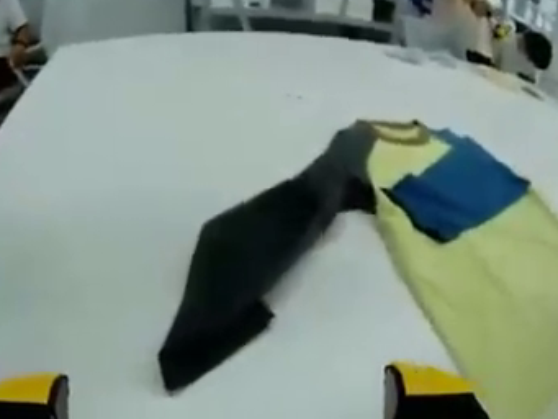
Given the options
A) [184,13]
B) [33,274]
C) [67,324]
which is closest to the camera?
[67,324]

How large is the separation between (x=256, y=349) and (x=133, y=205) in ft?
0.570

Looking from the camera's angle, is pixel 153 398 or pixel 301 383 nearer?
pixel 153 398

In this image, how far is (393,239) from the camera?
300 millimetres

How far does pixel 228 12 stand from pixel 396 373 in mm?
2262

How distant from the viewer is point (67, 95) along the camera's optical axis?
48.6 centimetres

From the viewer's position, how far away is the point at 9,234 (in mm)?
239

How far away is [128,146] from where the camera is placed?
375 millimetres

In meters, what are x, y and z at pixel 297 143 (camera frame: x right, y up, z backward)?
(0.023, 0.081, -0.425)

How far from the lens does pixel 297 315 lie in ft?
0.762

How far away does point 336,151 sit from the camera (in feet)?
1.361

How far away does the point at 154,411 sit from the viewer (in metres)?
0.162

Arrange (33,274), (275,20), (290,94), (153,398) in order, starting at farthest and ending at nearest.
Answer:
(275,20) → (290,94) → (33,274) → (153,398)

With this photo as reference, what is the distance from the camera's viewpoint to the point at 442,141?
19.76 inches

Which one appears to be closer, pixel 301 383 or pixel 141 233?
pixel 301 383

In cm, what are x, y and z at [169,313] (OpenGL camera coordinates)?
(-7.2, -7.0, -21.7)

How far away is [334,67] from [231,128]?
0.436 metres

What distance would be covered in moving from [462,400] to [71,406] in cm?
19.4

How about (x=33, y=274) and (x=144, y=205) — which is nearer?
(x=33, y=274)

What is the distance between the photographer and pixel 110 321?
201 millimetres

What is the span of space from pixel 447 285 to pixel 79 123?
47.6 centimetres

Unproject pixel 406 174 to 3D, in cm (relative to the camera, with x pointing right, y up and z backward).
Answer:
(14.4, 3.9, -37.0)

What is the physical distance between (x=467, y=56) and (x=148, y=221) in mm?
1789
